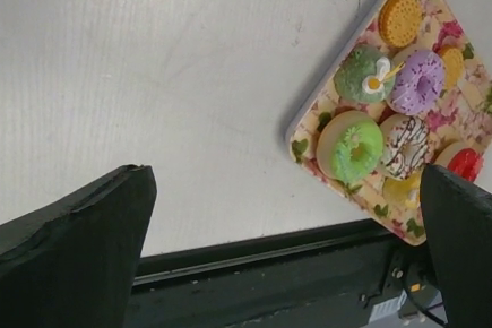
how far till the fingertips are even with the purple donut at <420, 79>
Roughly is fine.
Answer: 25 cm
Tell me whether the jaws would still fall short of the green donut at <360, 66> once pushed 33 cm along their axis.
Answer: no
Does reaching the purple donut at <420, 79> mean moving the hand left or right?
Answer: right
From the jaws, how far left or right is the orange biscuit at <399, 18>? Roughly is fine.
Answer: right 10 cm
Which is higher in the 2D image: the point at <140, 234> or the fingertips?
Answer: the fingertips
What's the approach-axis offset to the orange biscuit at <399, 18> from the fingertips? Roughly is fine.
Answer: 28 cm
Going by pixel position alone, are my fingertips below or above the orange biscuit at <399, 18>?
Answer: below
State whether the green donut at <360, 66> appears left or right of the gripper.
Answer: right
